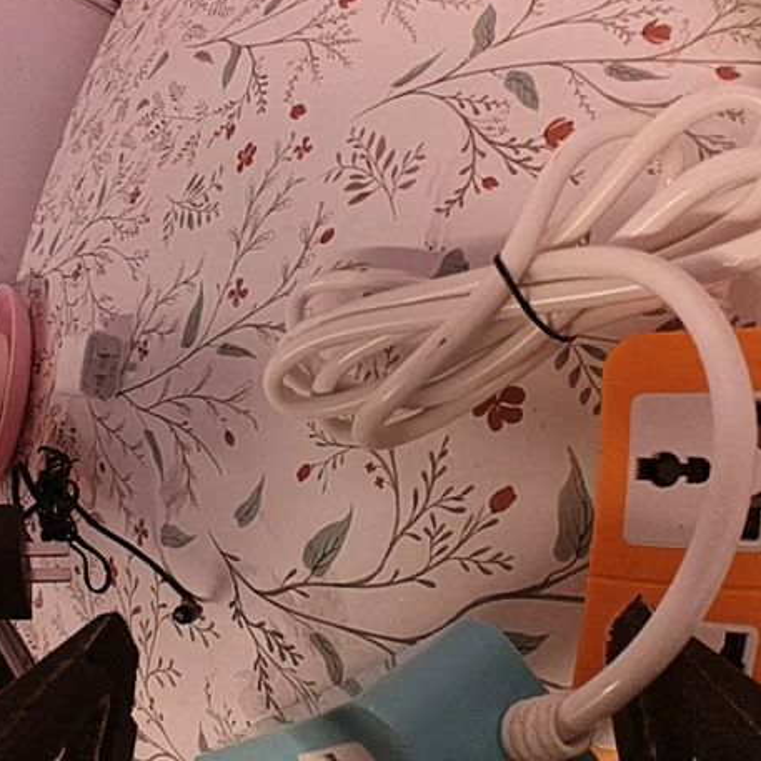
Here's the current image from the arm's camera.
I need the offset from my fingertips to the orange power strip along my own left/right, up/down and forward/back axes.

About 0.079 m right, 0.003 m up and 0.002 m back.

